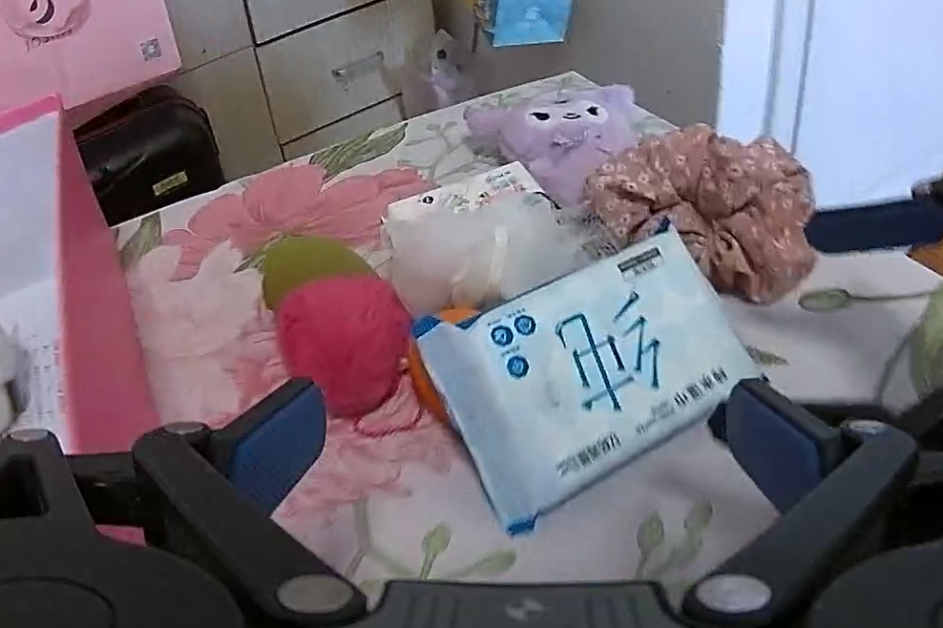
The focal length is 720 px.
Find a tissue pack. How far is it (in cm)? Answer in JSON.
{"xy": [586, 386], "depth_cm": 25.1}
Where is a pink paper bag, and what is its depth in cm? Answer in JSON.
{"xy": [52, 15], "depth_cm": 72.9}
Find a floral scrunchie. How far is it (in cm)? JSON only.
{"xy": [702, 206], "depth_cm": 33.6}
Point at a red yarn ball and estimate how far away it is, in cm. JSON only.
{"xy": [345, 344], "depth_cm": 27.4}
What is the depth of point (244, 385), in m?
0.300
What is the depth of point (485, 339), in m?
0.246
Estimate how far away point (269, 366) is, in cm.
30.9
